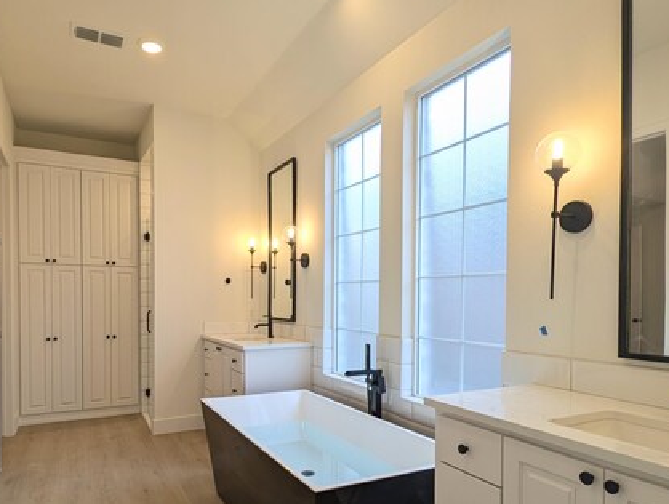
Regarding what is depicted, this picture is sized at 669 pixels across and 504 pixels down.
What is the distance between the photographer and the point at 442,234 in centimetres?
277

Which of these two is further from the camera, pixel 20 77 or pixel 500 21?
pixel 20 77

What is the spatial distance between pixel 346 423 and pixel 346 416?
0.04 m

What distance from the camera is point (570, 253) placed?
1911 millimetres

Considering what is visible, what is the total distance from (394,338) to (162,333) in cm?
244

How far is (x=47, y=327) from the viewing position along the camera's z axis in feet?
14.7

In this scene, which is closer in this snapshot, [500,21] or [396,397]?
[500,21]

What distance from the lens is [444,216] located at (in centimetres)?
277

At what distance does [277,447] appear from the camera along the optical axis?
316cm

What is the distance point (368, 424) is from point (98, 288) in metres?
3.38

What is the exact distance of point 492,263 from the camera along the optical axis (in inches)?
95.7

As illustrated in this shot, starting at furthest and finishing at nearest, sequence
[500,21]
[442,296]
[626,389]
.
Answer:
[442,296] → [500,21] → [626,389]

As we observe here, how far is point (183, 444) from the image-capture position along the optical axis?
3.96 m

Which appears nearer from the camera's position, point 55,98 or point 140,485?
point 140,485

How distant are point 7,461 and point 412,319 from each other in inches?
130

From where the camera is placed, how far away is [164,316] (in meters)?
4.34

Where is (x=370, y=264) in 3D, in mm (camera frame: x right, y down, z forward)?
(246, 99, 3338)

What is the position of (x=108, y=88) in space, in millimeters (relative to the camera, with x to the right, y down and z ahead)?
(-1942, -1384, 4057)

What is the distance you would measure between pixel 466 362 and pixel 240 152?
10.7 feet

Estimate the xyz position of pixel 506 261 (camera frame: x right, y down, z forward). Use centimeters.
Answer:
(79, 5, 223)

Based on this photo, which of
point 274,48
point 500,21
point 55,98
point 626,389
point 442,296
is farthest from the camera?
point 55,98

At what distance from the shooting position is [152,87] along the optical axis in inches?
159

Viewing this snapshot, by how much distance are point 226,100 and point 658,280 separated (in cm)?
372
